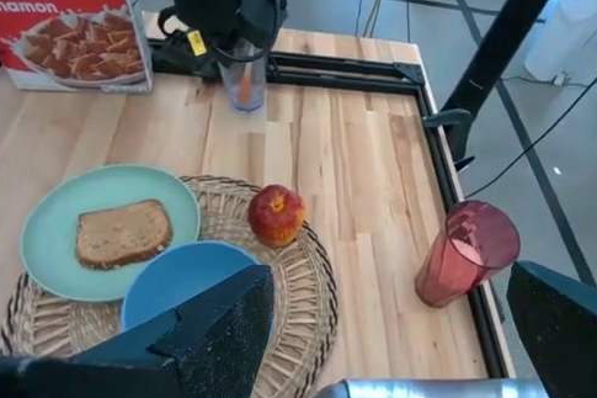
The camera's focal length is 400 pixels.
gap fingertips the cup @ <475, 248> (mm) = 380
